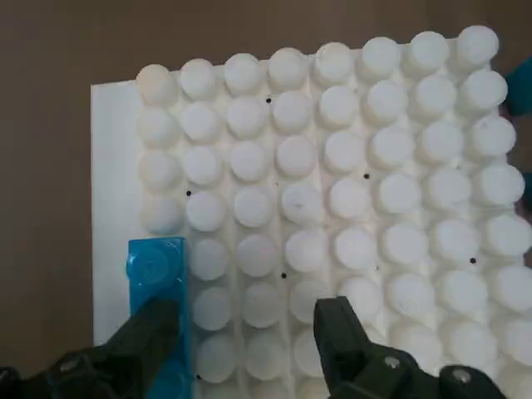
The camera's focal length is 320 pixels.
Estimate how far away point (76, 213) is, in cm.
24.7
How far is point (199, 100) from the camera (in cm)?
22.6
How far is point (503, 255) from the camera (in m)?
0.20
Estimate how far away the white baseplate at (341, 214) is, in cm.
22.0
